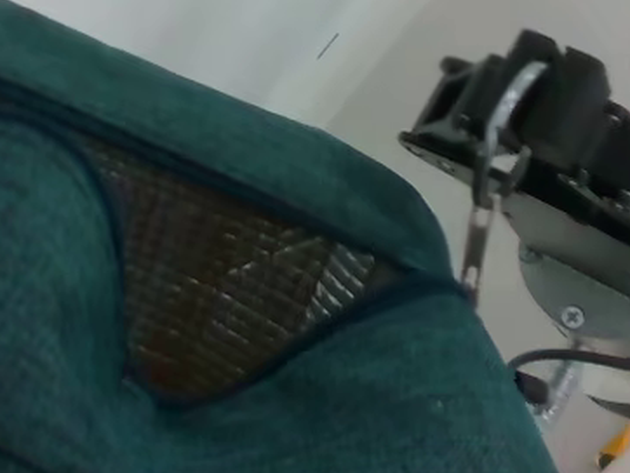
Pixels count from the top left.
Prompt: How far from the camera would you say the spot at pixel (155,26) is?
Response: 89.5 centimeters

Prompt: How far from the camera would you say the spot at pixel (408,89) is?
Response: 176.2 centimeters

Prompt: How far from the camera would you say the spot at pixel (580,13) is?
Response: 171.0 centimeters

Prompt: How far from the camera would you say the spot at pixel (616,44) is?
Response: 171.0 centimeters

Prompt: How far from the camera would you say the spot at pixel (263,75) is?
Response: 125.5 centimeters

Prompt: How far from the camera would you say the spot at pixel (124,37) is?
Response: 86.2 centimeters

